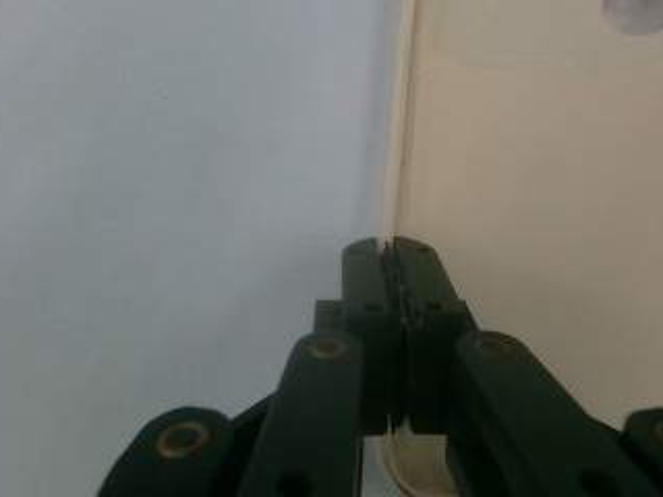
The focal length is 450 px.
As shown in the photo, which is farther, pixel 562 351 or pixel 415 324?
pixel 562 351

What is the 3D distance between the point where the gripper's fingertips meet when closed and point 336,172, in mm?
31

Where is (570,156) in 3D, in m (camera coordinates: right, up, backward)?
(0.057, 0.022, -0.105)

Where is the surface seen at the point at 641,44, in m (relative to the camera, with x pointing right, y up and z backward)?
(0.076, 0.050, -0.107)

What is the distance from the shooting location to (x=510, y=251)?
0.10 metres

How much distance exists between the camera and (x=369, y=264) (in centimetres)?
9.0

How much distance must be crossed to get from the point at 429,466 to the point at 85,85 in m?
0.13

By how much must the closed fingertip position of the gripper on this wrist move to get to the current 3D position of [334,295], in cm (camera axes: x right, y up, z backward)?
(-1.2, -0.4, -0.1)

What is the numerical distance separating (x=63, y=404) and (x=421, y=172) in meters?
0.10

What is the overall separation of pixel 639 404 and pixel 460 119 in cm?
7.5

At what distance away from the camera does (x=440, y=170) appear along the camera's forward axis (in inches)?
4.13

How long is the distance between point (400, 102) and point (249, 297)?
6.1cm

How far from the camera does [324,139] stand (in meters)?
0.12

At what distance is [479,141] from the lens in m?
0.11

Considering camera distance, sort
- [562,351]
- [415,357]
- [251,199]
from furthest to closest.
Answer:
[251,199] → [562,351] → [415,357]

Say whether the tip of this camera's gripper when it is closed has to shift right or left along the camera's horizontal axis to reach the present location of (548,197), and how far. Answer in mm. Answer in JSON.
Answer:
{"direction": "right", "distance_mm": 38}

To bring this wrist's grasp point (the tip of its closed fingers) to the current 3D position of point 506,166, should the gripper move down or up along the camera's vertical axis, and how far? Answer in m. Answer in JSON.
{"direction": "up", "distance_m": 0.027}

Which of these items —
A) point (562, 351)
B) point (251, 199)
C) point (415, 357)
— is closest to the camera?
point (415, 357)

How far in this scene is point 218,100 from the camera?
12.7 cm

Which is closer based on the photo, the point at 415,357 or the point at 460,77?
the point at 415,357

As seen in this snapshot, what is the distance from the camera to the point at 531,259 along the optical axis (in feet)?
0.33

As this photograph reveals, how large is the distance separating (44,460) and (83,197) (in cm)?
6.6

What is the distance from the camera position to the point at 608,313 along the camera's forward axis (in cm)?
9.7

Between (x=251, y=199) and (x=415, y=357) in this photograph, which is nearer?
(x=415, y=357)

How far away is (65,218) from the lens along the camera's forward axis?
0.396 ft

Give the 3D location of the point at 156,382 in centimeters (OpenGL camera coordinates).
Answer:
(-4.3, -3.3, -11.2)

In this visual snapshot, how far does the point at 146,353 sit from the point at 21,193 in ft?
0.18
